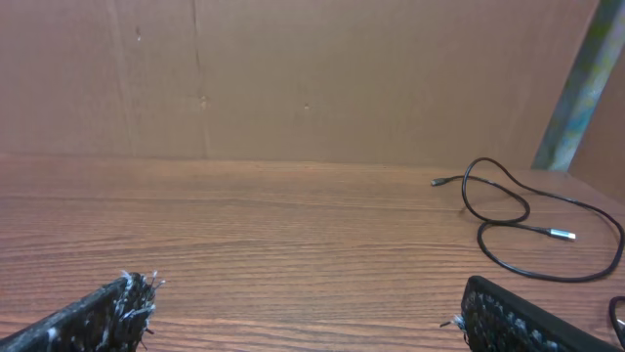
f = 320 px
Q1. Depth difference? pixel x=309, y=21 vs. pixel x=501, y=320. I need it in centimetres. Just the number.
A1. 46.0

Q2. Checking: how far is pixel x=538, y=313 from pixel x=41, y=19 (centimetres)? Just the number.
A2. 74.0

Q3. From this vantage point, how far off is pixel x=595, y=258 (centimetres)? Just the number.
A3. 40.2

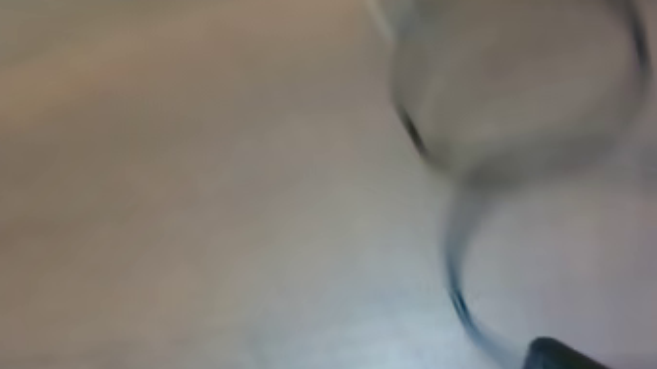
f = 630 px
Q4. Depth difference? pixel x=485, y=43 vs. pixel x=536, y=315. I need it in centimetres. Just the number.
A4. 6.3

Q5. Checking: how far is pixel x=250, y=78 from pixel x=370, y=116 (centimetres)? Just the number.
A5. 9.0

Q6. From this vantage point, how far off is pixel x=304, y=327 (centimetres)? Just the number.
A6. 34.8

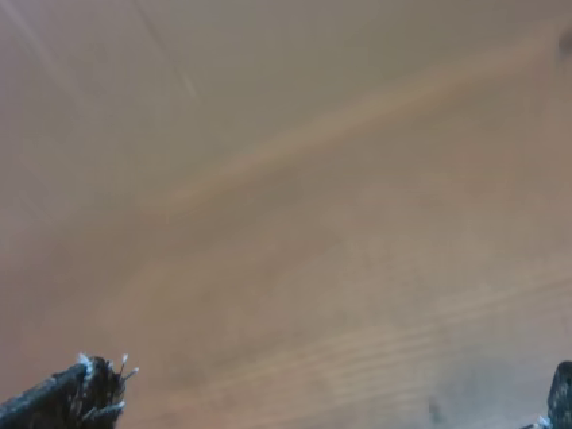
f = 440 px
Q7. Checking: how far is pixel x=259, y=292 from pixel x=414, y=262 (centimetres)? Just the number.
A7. 13.8

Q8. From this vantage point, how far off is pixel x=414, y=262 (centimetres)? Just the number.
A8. 32.6

